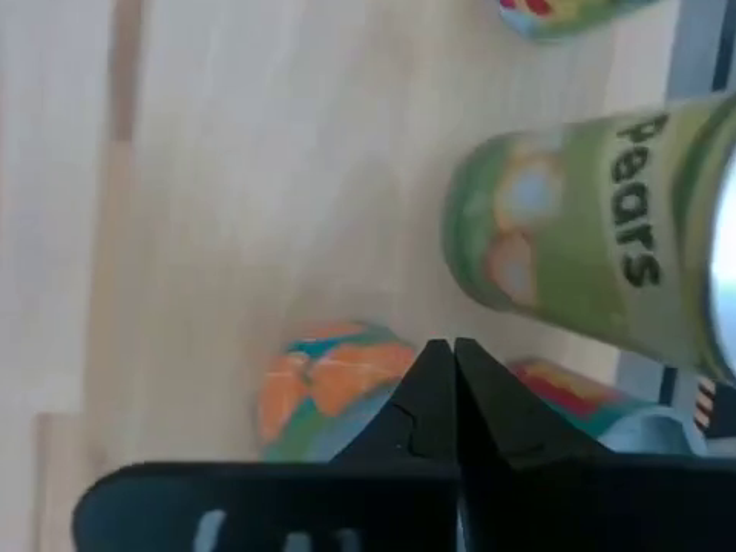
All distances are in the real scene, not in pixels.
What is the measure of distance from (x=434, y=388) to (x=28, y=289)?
0.120 meters

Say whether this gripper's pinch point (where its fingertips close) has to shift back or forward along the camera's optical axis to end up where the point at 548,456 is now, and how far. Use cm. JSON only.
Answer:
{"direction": "back", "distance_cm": 5.0}

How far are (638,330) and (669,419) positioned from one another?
2.20 inches

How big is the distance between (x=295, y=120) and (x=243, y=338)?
7.0cm

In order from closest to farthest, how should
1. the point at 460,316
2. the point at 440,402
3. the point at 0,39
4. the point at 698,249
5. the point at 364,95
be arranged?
the point at 440,402, the point at 698,249, the point at 0,39, the point at 364,95, the point at 460,316

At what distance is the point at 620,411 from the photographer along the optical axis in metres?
0.152

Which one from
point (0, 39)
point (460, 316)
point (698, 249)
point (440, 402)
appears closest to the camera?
point (440, 402)

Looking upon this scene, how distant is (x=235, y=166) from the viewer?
0.152m

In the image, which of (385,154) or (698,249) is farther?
(385,154)

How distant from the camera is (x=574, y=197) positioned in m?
0.128

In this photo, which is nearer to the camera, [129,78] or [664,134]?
[664,134]

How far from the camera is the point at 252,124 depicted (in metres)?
0.152

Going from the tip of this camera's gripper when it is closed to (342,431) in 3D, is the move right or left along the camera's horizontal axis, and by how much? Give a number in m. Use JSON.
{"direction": "left", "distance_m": 0.023}

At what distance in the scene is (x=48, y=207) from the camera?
139 mm

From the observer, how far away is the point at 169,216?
148 millimetres

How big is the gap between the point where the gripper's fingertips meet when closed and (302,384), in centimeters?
5.8

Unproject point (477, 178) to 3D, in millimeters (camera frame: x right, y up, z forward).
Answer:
(37, 33, 167)

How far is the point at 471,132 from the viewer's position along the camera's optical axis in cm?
17.8

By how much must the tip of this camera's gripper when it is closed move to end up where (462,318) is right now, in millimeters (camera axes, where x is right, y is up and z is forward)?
(19, 3, 78)

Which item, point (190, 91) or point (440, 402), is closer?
point (440, 402)

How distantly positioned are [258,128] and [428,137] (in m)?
0.058

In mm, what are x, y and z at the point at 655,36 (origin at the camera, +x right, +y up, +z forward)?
(122, 102, 203)

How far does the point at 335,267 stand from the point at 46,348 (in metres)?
0.086

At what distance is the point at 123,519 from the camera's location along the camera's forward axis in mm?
37

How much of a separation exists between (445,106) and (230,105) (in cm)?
7.2

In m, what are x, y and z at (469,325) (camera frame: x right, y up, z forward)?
(0.039, -0.019, 0.188)

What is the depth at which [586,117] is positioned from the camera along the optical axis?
0.195 metres
